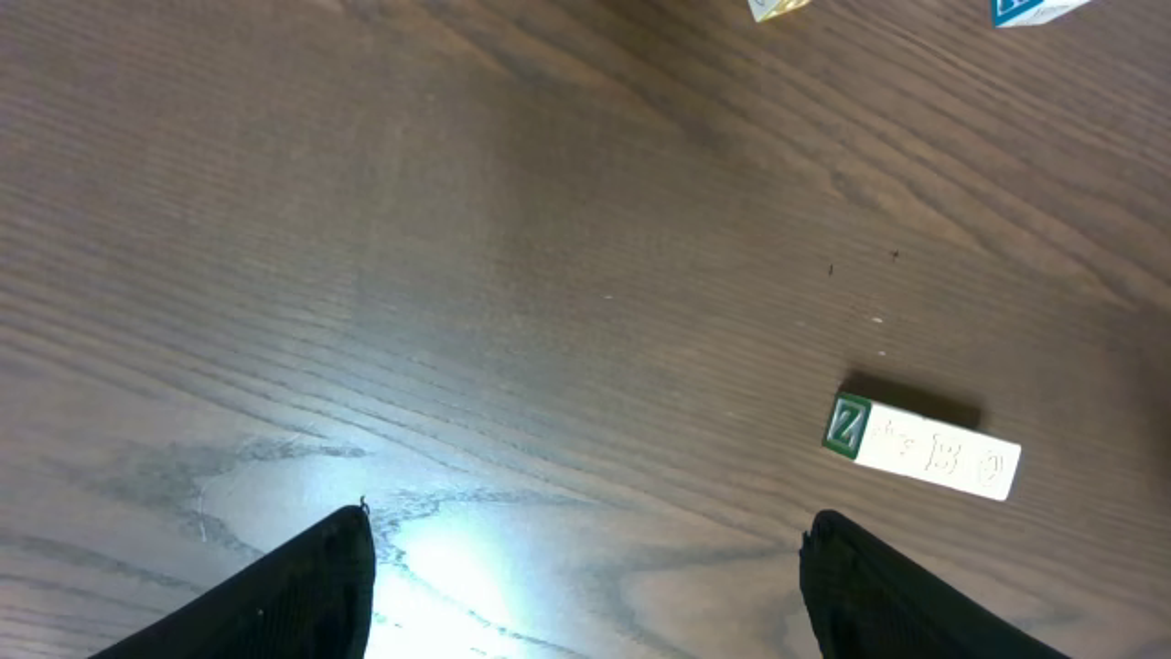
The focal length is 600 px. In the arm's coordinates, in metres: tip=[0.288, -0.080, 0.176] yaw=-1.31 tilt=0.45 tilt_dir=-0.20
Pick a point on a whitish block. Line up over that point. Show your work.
Whitish block: at (891, 440)
Going straight down, the gripper lands at: (503, 382)
Offset right in the picture ≈ 0.180 m
Offset up in the picture ≈ -0.026 m
Picture right, in the arm's axes = (cos(yaw), sin(yaw)) = (cos(-1.31), sin(-1.31)) = (0.258, -0.966)
Picture up, in the arm's axes = (-sin(yaw), cos(yaw)) = (0.966, 0.258)
Move = offset right · picture right + offset up · picture up = 0.180 · (0.258, -0.966) + (-0.026) · (0.966, 0.258) = (0.021, -0.181) m
New position = tip + move = (0.288, -0.080) + (0.021, -0.181) = (0.309, -0.261) m
Distance to move = √(0.021² + (-0.181)²) = 0.182 m
Lined up before moving (within 0.02 m)? 0.182 ≥ 0.02, so no
